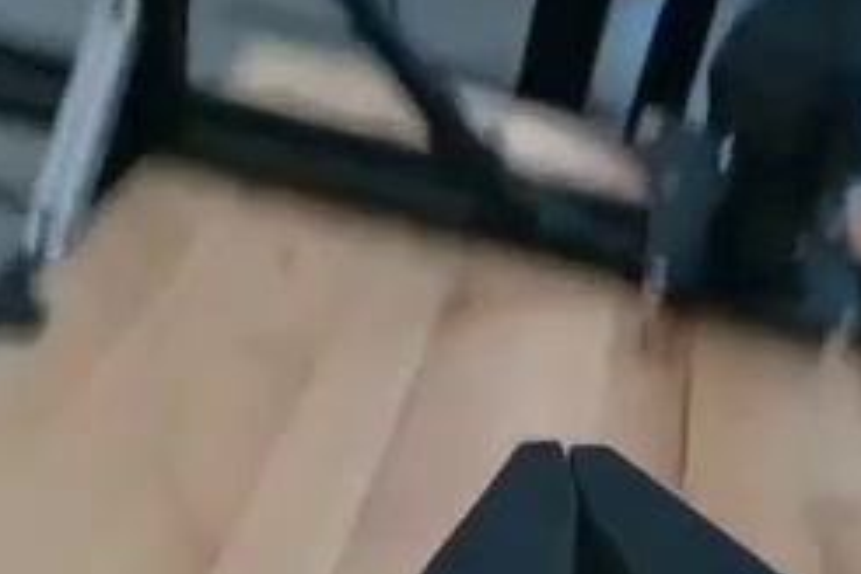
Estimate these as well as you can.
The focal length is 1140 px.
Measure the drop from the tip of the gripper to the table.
285mm
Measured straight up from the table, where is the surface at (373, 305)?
0mm
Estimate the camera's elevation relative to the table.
365mm
